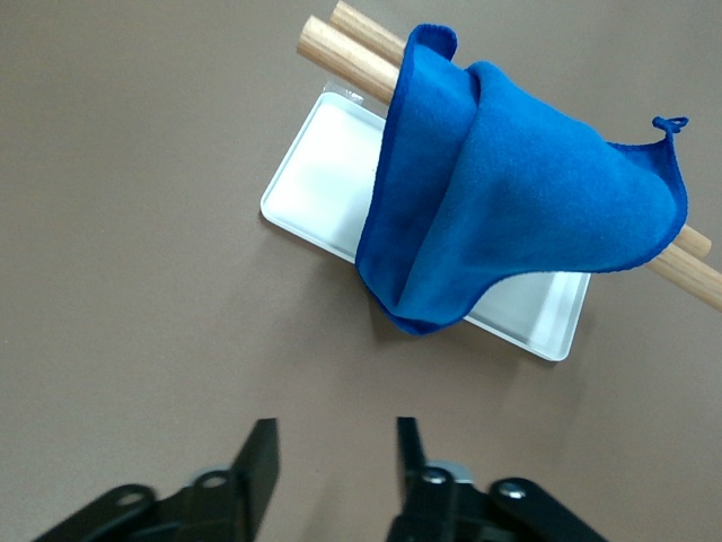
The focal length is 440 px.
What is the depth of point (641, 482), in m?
0.311
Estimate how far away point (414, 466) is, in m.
0.124
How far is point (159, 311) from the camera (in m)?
0.260
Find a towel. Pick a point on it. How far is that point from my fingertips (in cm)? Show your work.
Where the fingertips would meet: at (337, 441), depth ≈ 16.4 cm
Towel: at (508, 213), depth ≈ 18.5 cm
Forward = object depth - fingertip depth = 18.5 - 16.4 = 2.1 cm
Right of the fingertips ≈ 7.1 cm
Down from the fingertips ≈ -8.8 cm
Total distance = √(forward² + right² + down²) = √(2.1² + 7.1² + (-8.8)²) = 11.5 cm
